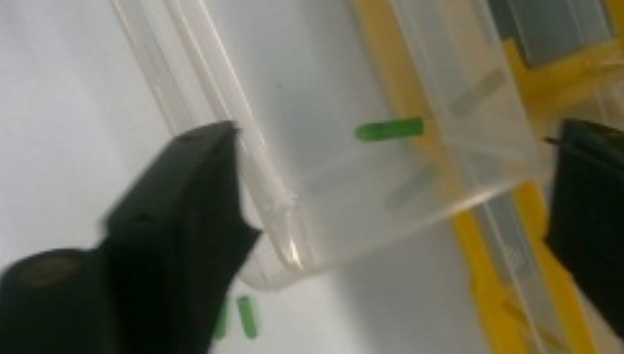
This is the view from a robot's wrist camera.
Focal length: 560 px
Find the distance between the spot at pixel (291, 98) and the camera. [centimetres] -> Estimated at 32.3 cm.
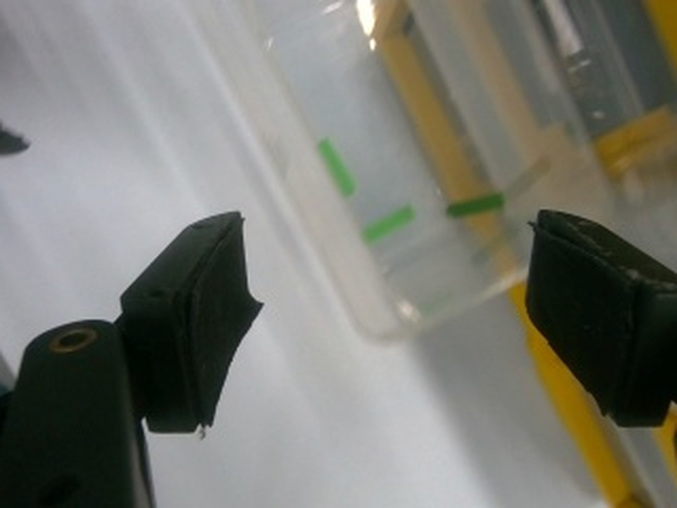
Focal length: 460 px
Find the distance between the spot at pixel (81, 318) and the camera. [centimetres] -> Estimated at 31.1 cm.
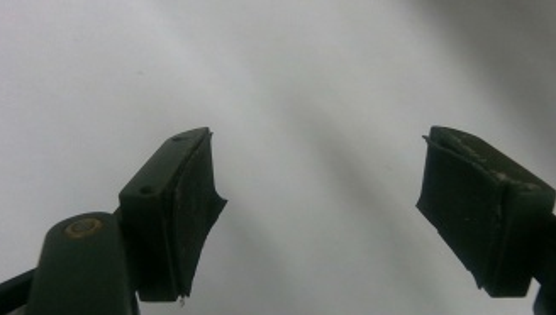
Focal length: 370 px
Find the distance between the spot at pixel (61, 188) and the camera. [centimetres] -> Estimated at 15.7 cm.
